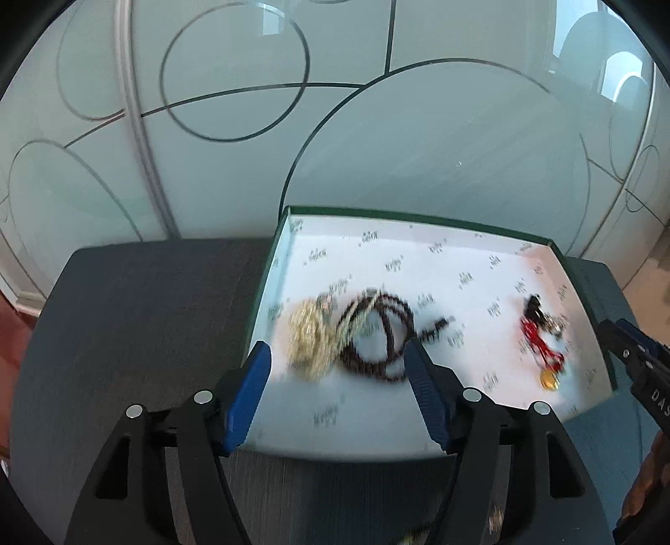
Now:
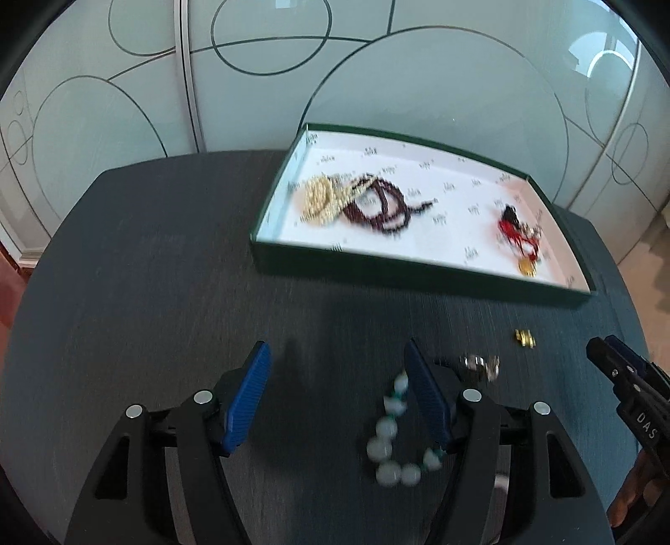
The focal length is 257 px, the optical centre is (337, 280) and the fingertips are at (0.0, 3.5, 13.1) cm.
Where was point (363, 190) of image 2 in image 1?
[363, 319]
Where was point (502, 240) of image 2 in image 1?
[524, 347]
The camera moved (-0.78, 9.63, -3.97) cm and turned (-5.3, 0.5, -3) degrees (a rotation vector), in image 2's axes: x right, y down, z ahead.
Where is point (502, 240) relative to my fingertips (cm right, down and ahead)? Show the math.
Same point in image 1: (524, 347)
Lens distortion: too large to triangulate
Depth by eye ≈ 23.2 cm
Right of the camera ≈ 17.7 cm
Down from the camera ≈ -4.3 cm
Offset = (right, down, depth) - fingertips = (17.7, -4.3, 23.2) - (0.0, 3.5, 13.1) = (17.7, -7.8, 10.1) cm
Between the fingers? no
